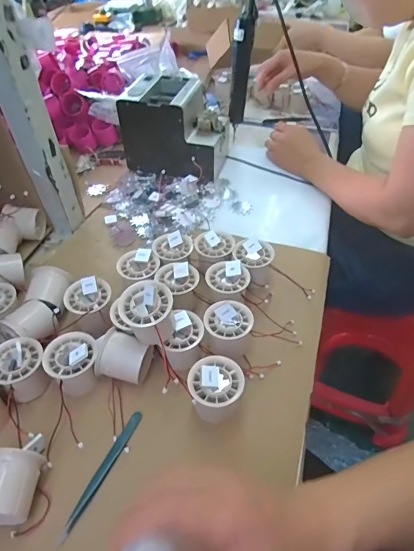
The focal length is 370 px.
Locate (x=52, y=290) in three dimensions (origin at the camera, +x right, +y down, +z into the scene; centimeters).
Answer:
(-19.5, 1.9, 47.4)

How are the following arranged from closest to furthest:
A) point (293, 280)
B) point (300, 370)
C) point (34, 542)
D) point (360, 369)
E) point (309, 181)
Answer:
1. point (34, 542)
2. point (300, 370)
3. point (293, 280)
4. point (309, 181)
5. point (360, 369)

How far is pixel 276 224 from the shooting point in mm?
652

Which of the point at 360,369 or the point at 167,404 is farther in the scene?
the point at 360,369

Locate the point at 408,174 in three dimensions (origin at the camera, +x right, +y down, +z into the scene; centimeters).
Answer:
(28.6, -14.5, 53.4)

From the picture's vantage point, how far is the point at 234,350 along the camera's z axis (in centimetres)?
45.6

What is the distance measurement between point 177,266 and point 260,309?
12.2cm

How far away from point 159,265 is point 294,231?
258 mm

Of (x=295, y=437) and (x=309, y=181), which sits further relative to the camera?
(x=309, y=181)

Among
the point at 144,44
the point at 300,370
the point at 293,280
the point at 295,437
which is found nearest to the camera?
the point at 295,437

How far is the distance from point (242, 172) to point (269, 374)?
1.495ft

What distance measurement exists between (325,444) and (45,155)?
1040 mm

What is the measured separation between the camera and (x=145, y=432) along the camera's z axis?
0.39 metres

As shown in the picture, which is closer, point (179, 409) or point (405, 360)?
point (179, 409)

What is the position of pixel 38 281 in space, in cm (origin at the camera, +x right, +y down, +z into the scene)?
(-21.3, 0.8, 47.5)

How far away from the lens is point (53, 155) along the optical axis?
1.792 feet

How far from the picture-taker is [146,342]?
0.41 m

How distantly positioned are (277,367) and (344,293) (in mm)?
402

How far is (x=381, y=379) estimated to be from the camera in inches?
38.88

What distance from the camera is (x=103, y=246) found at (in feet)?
1.99

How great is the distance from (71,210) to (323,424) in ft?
3.13

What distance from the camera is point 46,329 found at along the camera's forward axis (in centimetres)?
44.8

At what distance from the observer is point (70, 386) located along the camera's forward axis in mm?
418
